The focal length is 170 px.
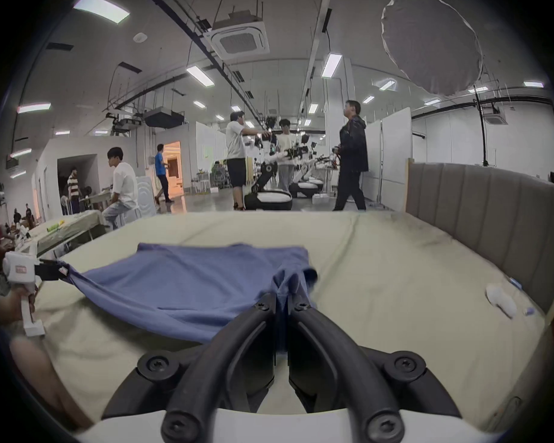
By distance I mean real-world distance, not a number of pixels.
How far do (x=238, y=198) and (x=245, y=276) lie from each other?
7.964ft

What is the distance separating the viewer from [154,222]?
3.031 feet

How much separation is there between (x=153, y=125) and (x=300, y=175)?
21.819ft

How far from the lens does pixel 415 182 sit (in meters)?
0.820

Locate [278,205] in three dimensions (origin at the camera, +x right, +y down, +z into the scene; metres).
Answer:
(0.019, -0.228, 2.460)

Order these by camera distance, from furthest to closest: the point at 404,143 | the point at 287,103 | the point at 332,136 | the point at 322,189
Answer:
the point at 287,103
the point at 332,136
the point at 322,189
the point at 404,143

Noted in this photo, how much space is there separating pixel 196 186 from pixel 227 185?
1.297 metres

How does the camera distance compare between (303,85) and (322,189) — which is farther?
(303,85)

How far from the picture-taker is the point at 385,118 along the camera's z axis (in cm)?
241.7

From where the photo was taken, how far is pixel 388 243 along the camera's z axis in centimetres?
54.6

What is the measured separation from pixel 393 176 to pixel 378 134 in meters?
1.045

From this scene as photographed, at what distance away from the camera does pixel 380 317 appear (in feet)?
0.806

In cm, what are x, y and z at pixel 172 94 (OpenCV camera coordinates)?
(-482.8, -587.9, 551.5)

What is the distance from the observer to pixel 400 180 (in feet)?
7.515

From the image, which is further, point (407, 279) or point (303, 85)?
point (303, 85)

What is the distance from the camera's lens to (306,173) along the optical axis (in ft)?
14.098

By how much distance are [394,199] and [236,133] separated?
9.366 feet

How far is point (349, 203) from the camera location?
3.436 m

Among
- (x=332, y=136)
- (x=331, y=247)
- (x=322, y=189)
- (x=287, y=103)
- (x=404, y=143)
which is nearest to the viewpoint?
(x=331, y=247)

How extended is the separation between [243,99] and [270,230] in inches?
284.03

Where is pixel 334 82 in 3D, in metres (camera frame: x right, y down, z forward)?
(2.088, -5.166, 4.764)

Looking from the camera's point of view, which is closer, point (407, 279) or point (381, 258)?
point (407, 279)

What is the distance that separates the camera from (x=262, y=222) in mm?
835
